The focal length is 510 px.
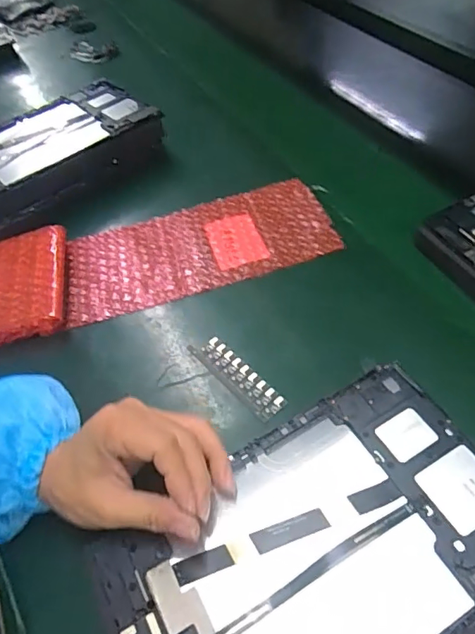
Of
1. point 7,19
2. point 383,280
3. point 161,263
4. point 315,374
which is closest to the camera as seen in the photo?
point 315,374

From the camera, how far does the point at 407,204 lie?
545 mm

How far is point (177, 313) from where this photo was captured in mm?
455

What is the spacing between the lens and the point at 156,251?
1.665ft

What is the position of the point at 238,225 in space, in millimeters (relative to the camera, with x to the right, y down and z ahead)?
(1, -93, 510)

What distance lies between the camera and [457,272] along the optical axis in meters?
0.431

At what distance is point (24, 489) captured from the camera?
0.321 meters

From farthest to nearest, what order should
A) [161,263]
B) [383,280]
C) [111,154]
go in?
[111,154], [161,263], [383,280]

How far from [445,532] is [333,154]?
1.443 ft

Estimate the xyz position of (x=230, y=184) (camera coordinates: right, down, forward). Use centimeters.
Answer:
(-0.9, -15.5, 58.9)

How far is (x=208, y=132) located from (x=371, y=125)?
207 millimetres

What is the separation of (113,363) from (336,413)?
7.70 inches

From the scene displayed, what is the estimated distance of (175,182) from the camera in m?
0.596

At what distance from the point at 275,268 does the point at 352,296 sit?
8.0 cm

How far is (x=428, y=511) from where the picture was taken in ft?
0.991

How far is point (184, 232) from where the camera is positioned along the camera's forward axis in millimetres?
517

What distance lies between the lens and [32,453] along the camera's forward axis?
0.325m

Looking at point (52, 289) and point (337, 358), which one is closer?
point (337, 358)

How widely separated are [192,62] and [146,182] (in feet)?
0.971

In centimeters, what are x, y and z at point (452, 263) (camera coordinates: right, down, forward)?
(18.5, -4.6, 43.5)

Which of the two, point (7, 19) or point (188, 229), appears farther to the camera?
point (7, 19)

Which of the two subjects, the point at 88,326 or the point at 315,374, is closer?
the point at 315,374

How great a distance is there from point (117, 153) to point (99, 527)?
40.2 centimetres
